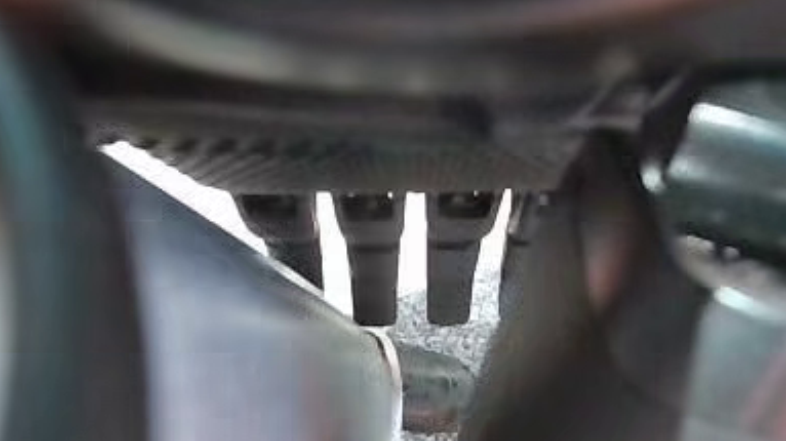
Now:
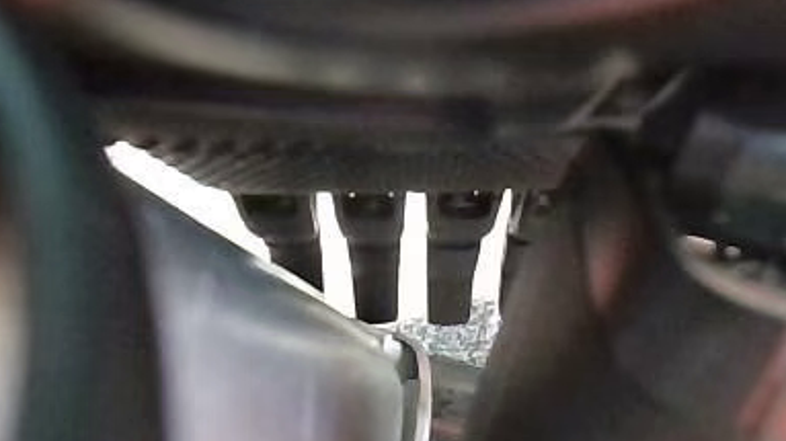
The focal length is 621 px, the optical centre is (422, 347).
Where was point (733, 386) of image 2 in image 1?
on the gripper
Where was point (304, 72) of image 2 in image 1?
on the gripper
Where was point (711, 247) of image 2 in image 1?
on the gripper
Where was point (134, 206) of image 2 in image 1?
on the gripper
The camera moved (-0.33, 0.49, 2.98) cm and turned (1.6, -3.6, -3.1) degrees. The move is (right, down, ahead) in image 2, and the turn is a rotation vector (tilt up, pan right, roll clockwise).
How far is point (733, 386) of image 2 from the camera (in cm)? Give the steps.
In image 1: it moves with the camera, so can't triangulate
Depth by eye ≈ 5.2 cm
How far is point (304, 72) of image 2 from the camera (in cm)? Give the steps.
In image 1: it moves with the camera, so can't triangulate
Depth by eye ≈ 6.0 cm
